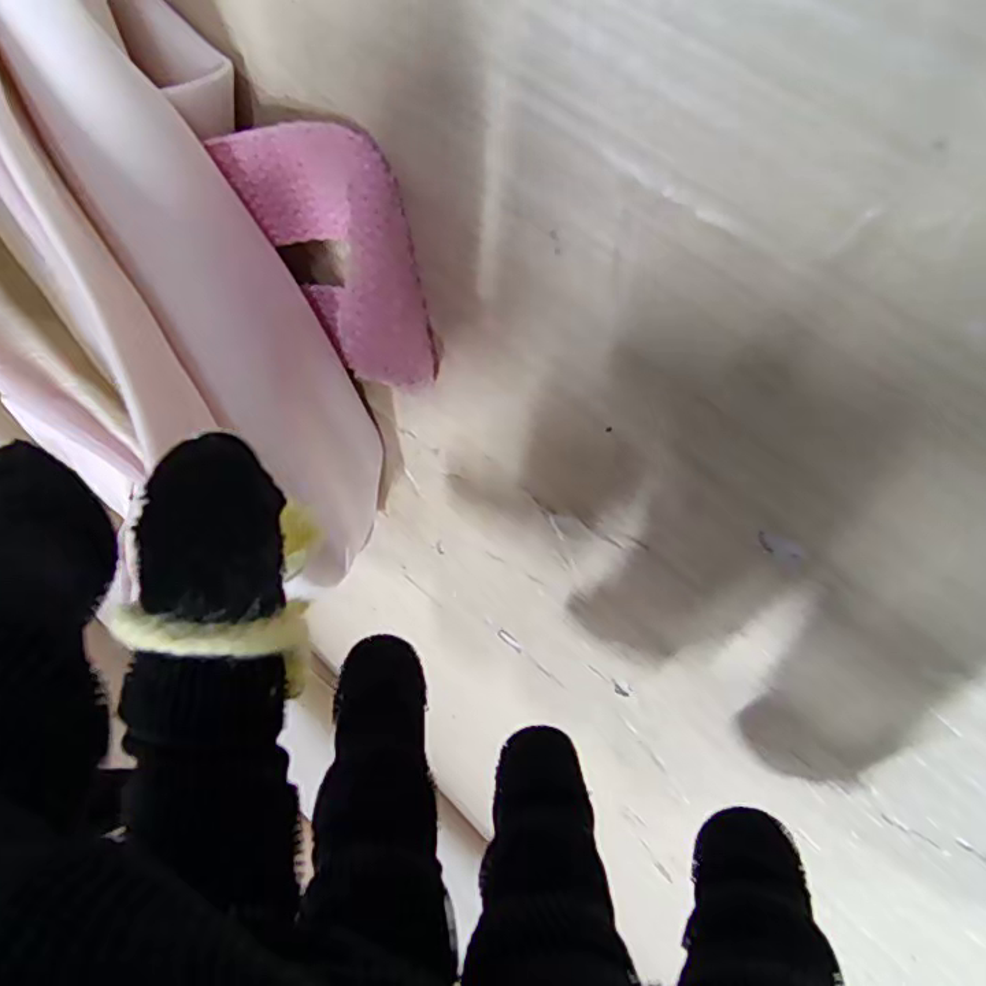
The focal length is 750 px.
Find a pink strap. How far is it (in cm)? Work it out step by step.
Location: (355, 241)
Edge pixels: (276, 123), (437, 372)
Size in the image = sqrt((437 - 276)^2 + (372 - 123)^2) = 297 px
Physical size: about 5.8 cm
Distance = focal length * physical size / size in the image = 750 * 5.8 / 297 = 14.6 cm
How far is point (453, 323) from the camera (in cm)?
14.8
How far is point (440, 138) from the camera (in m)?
0.117
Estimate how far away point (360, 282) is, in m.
0.152
